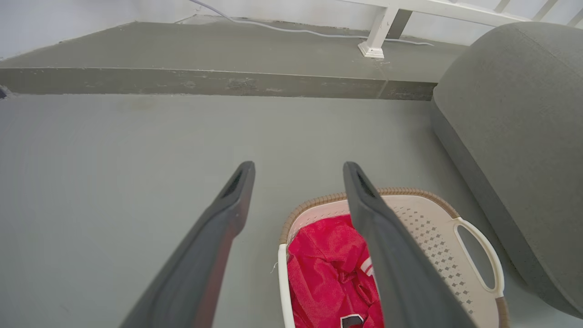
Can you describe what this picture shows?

Two dark gripper fingers reach over a pale perforated basket holding red fabric on a grey floor, with a grey padded piece of furniture to the right and a low ledge with a white railing behind.

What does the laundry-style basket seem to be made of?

Plastic

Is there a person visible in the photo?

No

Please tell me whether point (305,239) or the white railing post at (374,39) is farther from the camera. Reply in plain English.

I think the white railing post at (374,39).

